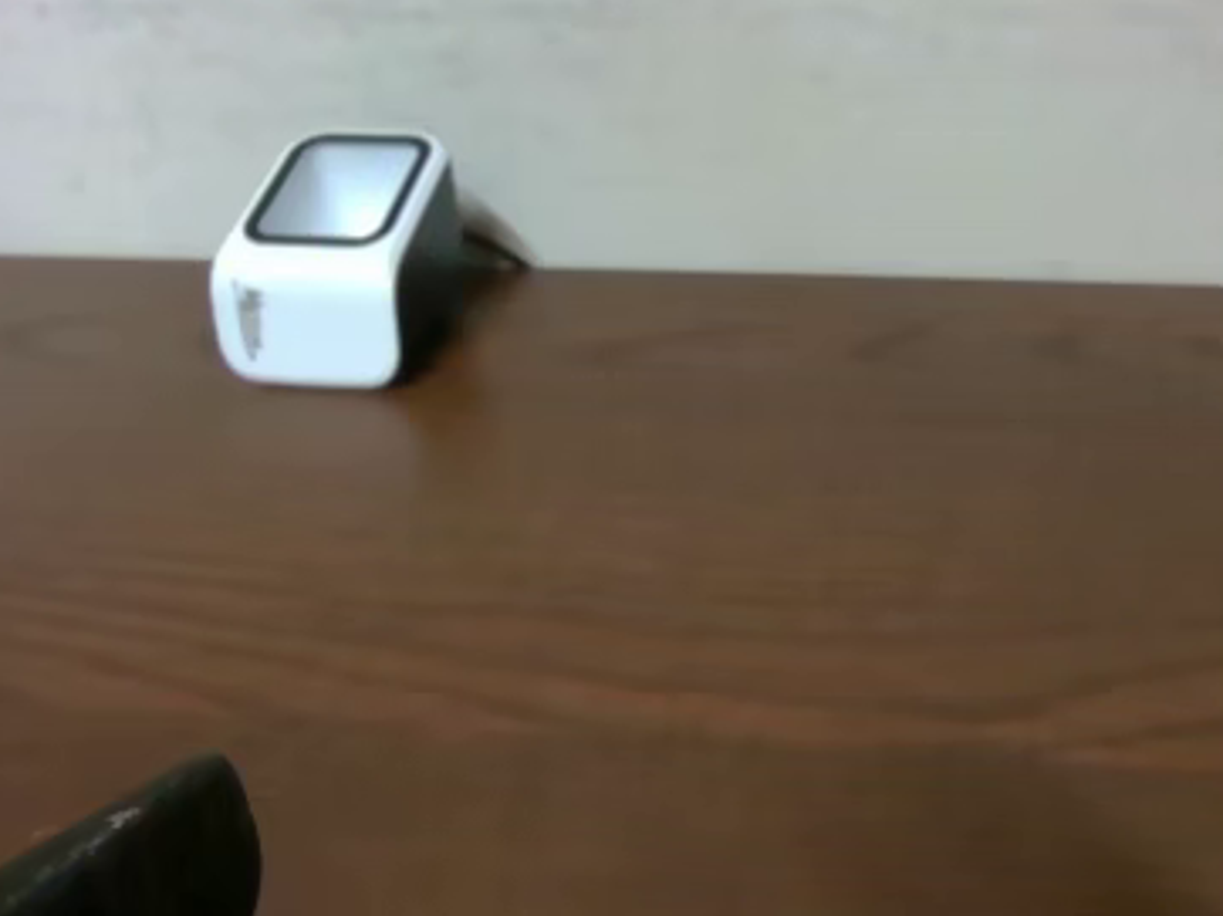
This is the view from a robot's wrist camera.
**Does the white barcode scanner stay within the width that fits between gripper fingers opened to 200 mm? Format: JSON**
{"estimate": true}

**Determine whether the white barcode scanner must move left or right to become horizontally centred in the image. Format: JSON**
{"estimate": "right"}

